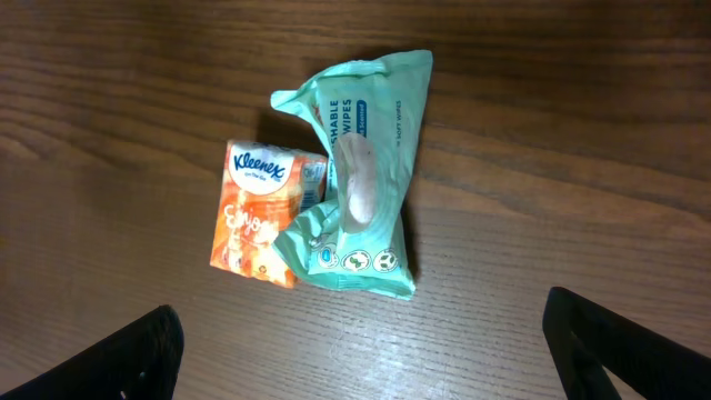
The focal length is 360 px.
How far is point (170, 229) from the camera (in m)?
0.246
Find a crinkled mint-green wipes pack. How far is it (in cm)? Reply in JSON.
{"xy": [339, 246], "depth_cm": 16.2}
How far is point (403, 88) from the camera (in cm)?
17.1
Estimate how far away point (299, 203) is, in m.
0.188
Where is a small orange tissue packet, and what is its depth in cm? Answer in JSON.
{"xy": [274, 176], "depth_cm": 18.4}
